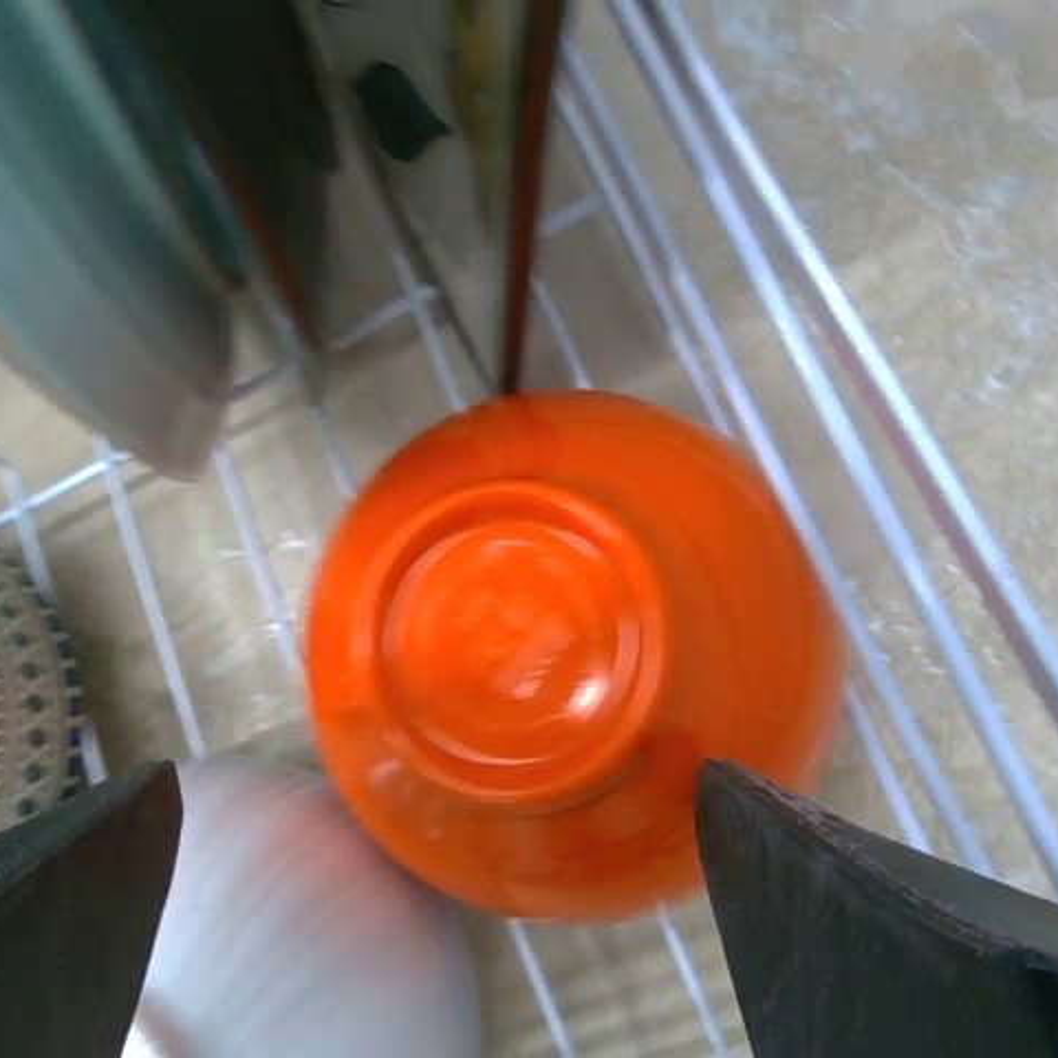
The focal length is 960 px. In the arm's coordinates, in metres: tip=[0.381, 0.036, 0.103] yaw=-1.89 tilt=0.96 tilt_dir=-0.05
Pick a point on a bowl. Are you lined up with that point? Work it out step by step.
Bowl: pixel (574, 640)
Where the gripper would land if lowered vertically: (442, 774)
Offset right in the image ≈ 0.022 m
Offset up in the image ≈ 0.021 m
Image right, in the arm's axes = (cos(yaw), sin(yaw)) = (cos(-1.89), sin(-1.89)) = (-0.314, -0.949)
Image up, in the arm's axes = (-sin(yaw), cos(yaw)) = (0.949, -0.314)
Move = offset right × image right + offset up × image up = 0.022 × (-0.314, -0.949) + 0.021 × (0.949, -0.314) = (0.013, -0.027) m
New position = tip + move = (0.381, 0.036) + (0.013, -0.027) = (0.394, 0.009) m
Distance to move = √(0.013² + (-0.027)²) = 0.030 m
Lined up (within 0.02 m)? 0.030 ≥ 0.02, so no
